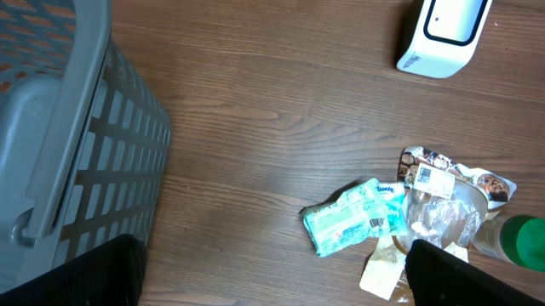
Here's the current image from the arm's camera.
The camera is separated from the surface at (424, 144) by 431 millimeters.
The surface at (40, 29) appears at a camera distance of 275 millimeters.
Looking through the camera, the surface at (421, 176) is about 405 millimeters away.
From the lens, the surface at (278, 76) is about 432 millimeters away.
